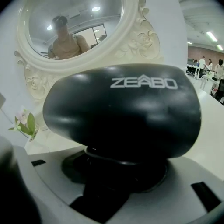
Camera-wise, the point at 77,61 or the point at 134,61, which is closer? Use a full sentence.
Depth-wise, of the point at 77,61 and the point at 134,61, the nearer is the point at 77,61.

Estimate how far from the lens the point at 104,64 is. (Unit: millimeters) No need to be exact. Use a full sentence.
Along the camera's viewing axis, the point at 104,64 is 222 millimeters out.

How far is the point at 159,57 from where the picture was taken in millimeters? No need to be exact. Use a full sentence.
Along the camera's viewing axis, the point at 159,57 is 209 millimeters out.

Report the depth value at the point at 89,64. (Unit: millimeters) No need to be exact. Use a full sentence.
In camera coordinates, the point at 89,64 has a depth of 209 millimeters.

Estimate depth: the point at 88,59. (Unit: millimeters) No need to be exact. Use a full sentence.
The camera is separated from the point at 88,59 by 197 millimeters.

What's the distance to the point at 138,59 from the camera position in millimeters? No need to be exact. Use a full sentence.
In this image, the depth of the point at 138,59 is roughly 219 millimeters.

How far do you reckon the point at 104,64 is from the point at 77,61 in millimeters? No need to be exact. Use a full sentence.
The distance of the point at 104,64 from the point at 77,61 is about 104 millimeters.

